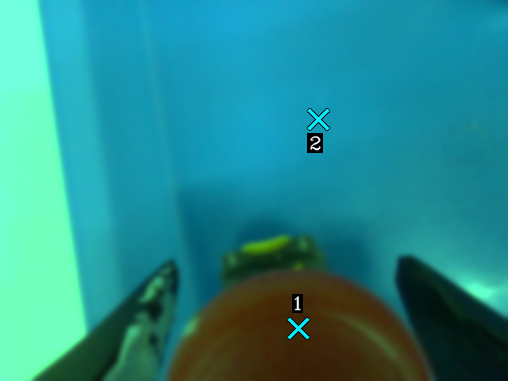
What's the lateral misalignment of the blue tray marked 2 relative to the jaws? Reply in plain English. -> 1.2 cm right to line up with the blue tray marked 2.
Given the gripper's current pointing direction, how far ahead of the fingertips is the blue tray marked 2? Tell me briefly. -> About 4.0 cm.
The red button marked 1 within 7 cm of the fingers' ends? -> yes
